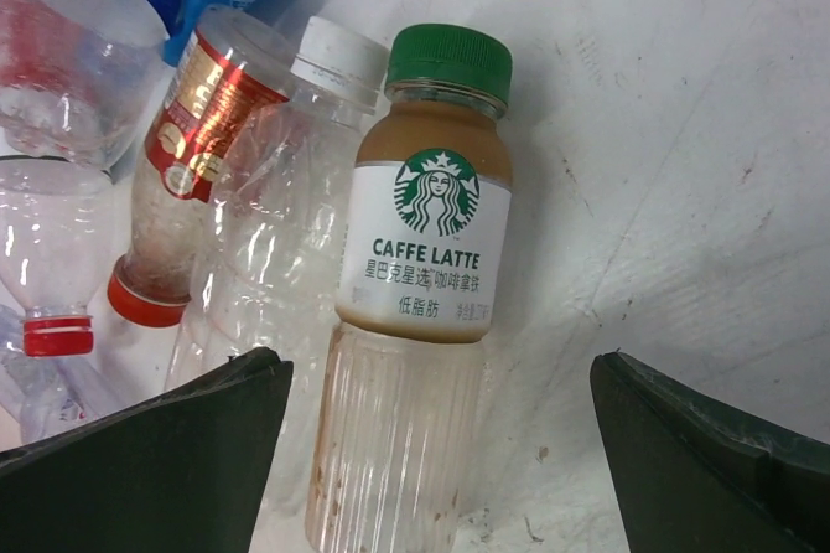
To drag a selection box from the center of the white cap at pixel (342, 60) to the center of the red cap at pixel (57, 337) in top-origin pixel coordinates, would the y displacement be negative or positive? positive
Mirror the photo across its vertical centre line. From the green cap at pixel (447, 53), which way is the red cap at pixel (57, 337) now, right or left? right
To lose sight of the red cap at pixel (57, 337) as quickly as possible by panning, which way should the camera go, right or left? right
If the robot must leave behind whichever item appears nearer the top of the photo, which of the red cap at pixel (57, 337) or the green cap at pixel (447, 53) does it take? the red cap
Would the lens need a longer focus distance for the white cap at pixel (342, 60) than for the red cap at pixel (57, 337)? no
